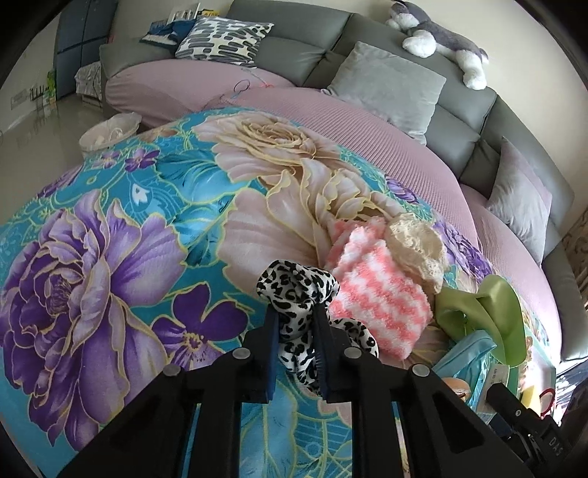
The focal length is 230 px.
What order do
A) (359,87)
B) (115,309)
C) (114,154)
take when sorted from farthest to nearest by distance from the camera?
1. (359,87)
2. (114,154)
3. (115,309)

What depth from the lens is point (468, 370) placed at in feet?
0.412

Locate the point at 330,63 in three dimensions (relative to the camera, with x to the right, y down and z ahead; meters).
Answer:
(0.166, -0.832, 0.720)

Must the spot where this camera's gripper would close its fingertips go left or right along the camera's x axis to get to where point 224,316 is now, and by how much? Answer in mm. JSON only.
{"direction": "left", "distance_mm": 45}

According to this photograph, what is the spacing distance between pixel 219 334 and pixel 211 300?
0.078 ft

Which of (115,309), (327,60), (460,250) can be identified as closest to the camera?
(115,309)

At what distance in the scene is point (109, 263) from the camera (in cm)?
13.0

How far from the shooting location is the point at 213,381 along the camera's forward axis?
0.199 feet

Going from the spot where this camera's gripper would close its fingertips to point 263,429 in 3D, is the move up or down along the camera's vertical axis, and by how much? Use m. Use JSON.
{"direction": "down", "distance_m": 0.073}

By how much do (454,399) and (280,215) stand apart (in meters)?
0.189

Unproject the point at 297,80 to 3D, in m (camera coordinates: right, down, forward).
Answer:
(0.020, -0.776, 0.798)

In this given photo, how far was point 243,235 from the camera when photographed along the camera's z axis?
18.5 cm

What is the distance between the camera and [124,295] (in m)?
0.124

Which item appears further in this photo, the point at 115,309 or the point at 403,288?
the point at 403,288

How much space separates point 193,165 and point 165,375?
208 mm

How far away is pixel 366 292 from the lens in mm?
166

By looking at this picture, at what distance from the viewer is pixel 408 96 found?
576mm

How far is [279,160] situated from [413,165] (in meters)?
0.357

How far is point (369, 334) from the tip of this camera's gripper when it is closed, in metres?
0.048

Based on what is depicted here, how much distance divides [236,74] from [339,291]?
0.788 m

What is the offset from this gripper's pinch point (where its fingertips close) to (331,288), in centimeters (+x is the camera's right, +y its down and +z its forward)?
(2.4, -1.3, 0.5)

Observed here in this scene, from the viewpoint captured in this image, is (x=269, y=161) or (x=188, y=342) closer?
(x=188, y=342)

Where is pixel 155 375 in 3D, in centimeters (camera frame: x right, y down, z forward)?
(-8.5, 7.5, 10.5)

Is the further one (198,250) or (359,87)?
(359,87)

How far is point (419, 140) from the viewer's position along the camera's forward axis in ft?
2.009

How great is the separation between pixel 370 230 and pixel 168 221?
0.561ft

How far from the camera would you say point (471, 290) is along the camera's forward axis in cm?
24.6
